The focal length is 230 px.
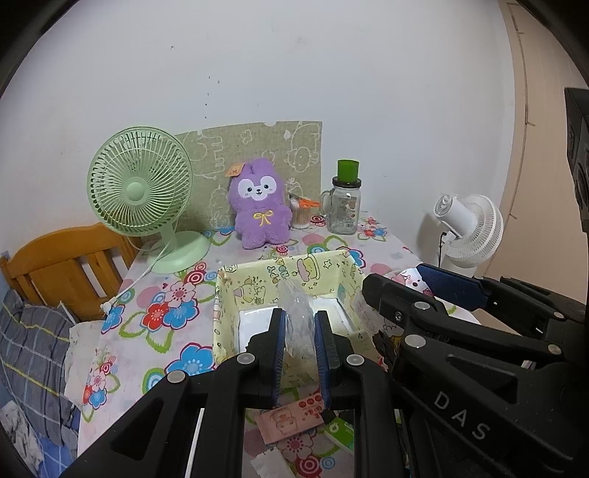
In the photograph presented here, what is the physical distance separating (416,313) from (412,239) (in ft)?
2.93

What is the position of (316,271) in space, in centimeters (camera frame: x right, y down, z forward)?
(2.9, 2.1, 34.6)

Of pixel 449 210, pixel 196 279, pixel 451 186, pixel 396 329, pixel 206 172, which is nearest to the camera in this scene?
pixel 396 329

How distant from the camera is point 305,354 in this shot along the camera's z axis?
4.46 inches

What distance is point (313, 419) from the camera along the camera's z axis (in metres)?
0.21

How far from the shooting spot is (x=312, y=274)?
0.35m

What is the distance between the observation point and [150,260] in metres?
0.47

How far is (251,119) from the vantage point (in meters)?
0.49

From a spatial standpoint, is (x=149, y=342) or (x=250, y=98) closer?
(x=149, y=342)

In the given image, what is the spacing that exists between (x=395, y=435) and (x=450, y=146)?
3.148 ft

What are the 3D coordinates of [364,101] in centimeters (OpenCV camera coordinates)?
(19.6, -45.0, 51.8)

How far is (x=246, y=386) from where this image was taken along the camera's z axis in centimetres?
6.7

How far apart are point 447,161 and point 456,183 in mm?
128

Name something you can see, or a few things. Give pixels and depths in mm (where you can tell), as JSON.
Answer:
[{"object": "green fan", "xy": [142, 191], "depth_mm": 311}, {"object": "clear plastic bag", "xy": [298, 324]}, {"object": "glass jar", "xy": [344, 206]}, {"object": "pink packet", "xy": [291, 419], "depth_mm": 215}, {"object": "yellow fabric box", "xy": [287, 279]}, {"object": "purple plush", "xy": [258, 206], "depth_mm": 504}]

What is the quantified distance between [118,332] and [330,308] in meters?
0.40

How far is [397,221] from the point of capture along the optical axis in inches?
30.86

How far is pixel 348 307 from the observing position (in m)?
0.34

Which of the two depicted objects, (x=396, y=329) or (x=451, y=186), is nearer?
(x=396, y=329)
